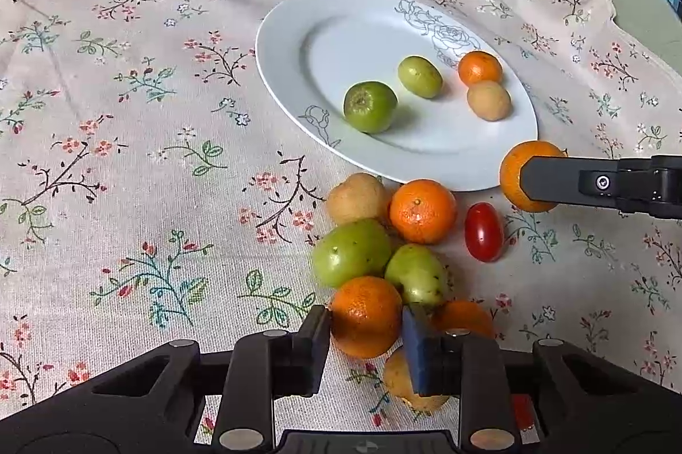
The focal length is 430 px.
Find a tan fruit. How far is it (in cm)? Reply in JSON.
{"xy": [359, 197], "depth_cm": 19.8}
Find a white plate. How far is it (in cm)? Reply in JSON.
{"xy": [324, 41], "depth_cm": 28.2}
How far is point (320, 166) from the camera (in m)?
0.226
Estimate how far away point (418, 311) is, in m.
0.147
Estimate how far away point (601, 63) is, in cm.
37.3
